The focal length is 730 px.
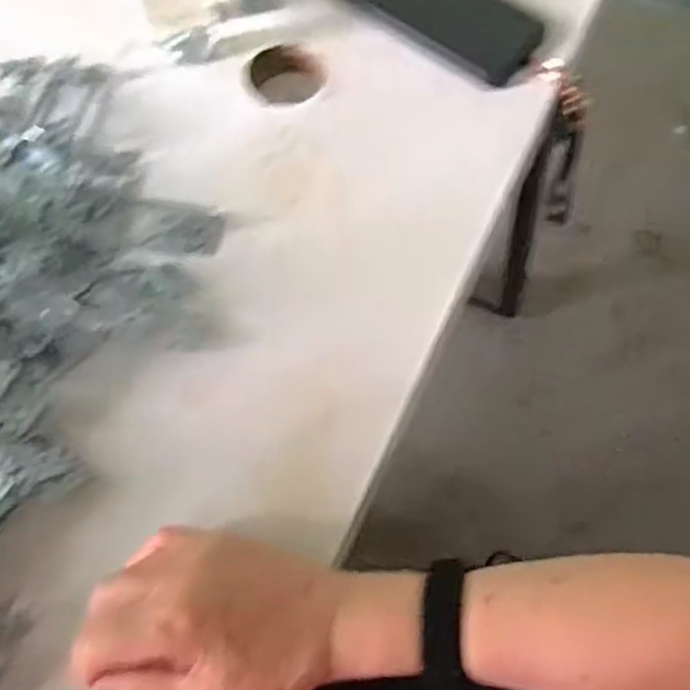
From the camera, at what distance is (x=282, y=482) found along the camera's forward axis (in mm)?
456

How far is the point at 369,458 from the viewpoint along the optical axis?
45.5 cm

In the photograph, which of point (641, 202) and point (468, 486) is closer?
point (468, 486)

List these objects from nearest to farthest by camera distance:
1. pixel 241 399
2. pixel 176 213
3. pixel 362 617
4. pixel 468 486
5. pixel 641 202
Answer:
pixel 362 617 → pixel 241 399 → pixel 176 213 → pixel 468 486 → pixel 641 202

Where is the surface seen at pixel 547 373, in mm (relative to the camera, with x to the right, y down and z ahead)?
(359, 50, 1256)

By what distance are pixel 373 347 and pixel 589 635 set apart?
226mm

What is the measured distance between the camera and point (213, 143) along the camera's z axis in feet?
1.843

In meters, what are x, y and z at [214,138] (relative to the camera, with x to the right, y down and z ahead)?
(-0.088, -0.144, 0.564)

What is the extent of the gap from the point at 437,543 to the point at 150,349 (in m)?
0.741

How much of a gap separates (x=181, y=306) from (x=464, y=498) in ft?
2.436

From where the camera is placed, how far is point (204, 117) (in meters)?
0.574

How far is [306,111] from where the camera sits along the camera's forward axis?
569 millimetres

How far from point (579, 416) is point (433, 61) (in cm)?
84.8

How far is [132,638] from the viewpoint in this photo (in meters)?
0.355

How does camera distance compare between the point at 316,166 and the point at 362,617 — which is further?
the point at 316,166

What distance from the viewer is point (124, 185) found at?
55.1cm

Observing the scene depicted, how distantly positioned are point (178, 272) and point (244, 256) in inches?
1.73

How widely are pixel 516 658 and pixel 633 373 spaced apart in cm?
107.9

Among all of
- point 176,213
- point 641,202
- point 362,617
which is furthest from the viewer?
point 641,202

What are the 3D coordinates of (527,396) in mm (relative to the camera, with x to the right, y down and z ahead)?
(324, 92, 1260)

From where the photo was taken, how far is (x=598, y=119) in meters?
1.536

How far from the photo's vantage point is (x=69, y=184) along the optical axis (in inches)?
21.92

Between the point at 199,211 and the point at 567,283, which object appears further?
the point at 567,283
